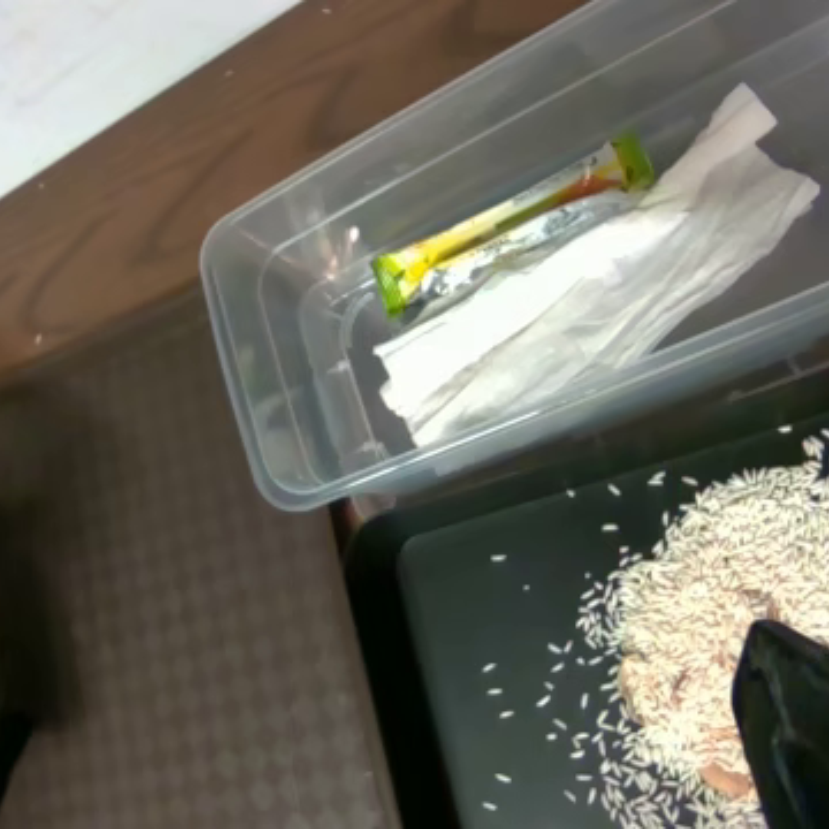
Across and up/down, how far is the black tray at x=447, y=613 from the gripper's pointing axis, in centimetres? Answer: Shift 4.1 cm right and 16.4 cm down.
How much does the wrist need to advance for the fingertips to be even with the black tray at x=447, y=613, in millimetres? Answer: About 212 mm, forward only.
